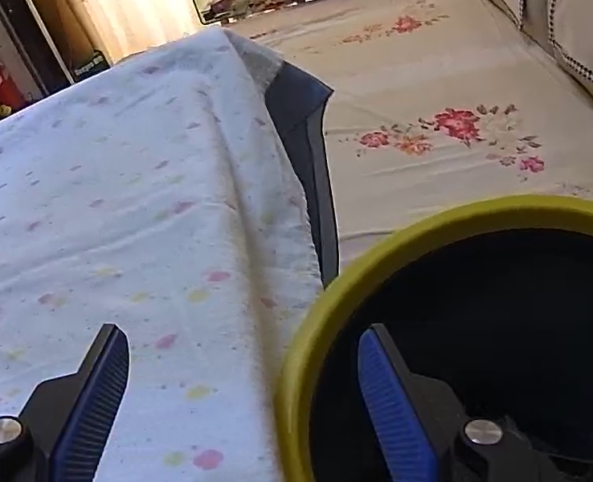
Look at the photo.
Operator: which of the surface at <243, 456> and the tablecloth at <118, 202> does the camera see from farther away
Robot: tablecloth at <118, 202>
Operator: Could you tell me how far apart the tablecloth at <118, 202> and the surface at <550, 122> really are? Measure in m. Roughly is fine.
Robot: 1.06
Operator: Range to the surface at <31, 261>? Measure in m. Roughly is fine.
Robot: 0.27
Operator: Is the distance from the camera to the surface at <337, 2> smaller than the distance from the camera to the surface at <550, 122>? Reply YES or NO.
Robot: NO
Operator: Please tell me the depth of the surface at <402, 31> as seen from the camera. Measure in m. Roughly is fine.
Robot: 1.61
